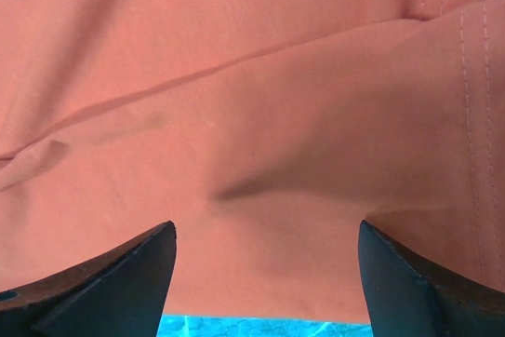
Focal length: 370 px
> how far do I still have to push forward to be even with the orange cloth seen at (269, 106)
[meters] Leave out the unit.
0.037
> Does the extended centerline of the gripper come within 0.05 m of the orange cloth?
Yes
